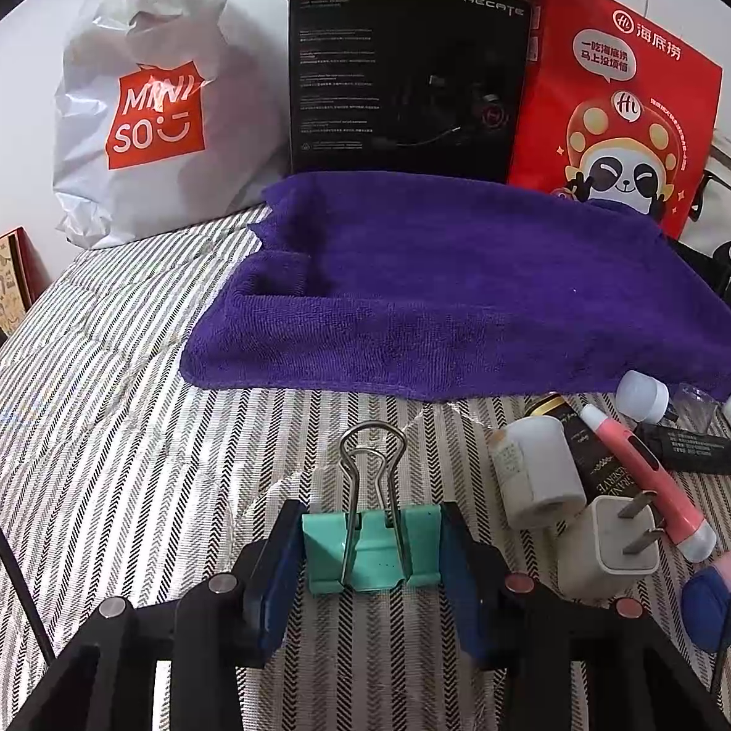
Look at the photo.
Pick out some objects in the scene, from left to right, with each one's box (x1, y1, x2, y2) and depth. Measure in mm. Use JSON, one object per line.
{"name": "white tape roll", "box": [488, 416, 587, 529], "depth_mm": 111}
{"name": "black box", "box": [529, 394, 640, 503], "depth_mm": 126}
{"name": "white power adapter", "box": [556, 492, 664, 600], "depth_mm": 92}
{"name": "pink pen", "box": [580, 404, 717, 563], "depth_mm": 105}

